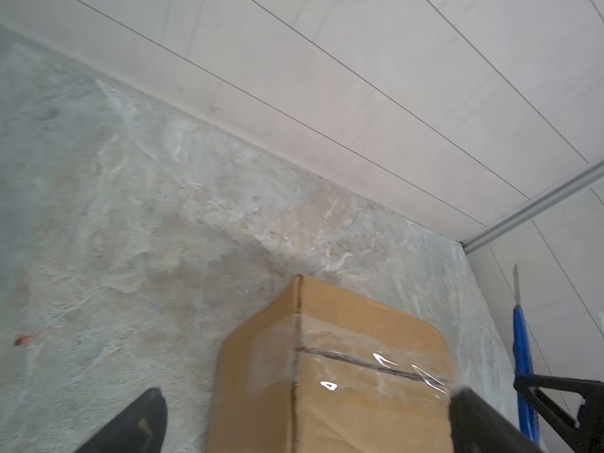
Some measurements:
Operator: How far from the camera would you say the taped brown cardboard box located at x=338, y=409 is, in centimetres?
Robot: Its depth is about 20.9 cm.
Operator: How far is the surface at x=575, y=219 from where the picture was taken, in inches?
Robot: That's 27.9 in.
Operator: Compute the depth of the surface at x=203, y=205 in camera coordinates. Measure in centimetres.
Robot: Somewhere near 44.1 cm.
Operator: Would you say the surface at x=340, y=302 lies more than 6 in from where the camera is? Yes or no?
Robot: Yes
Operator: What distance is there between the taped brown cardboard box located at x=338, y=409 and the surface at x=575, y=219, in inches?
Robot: I get 32.0 in.
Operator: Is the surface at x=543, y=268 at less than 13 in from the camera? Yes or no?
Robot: No
